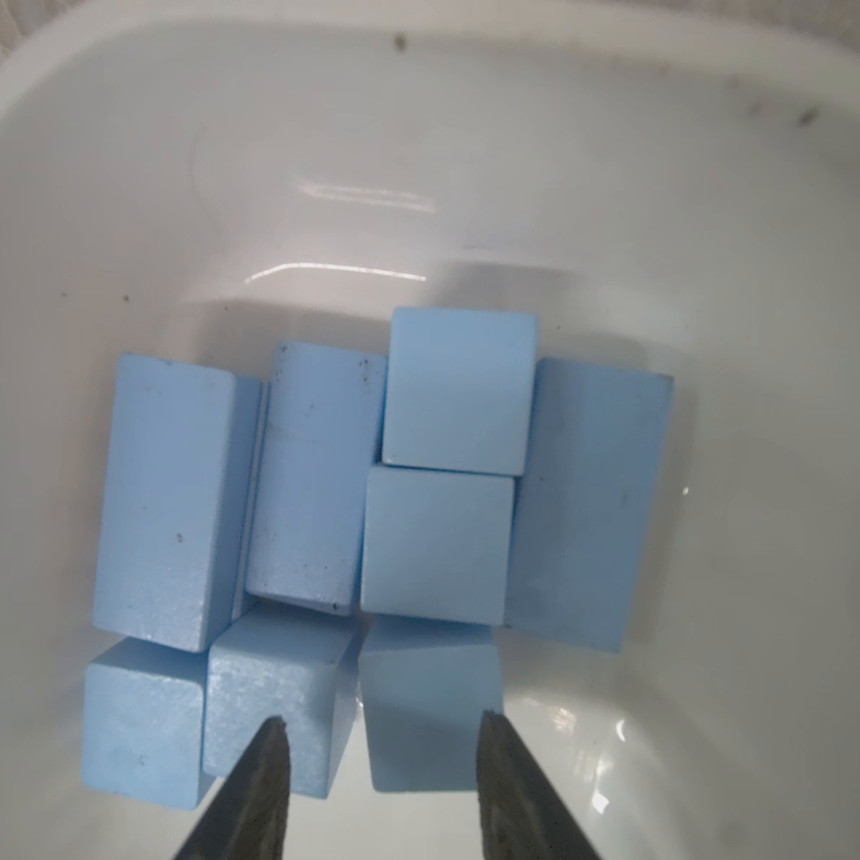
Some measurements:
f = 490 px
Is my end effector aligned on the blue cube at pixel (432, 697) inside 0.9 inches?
yes
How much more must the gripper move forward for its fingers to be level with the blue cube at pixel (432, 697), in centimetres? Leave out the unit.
1.1
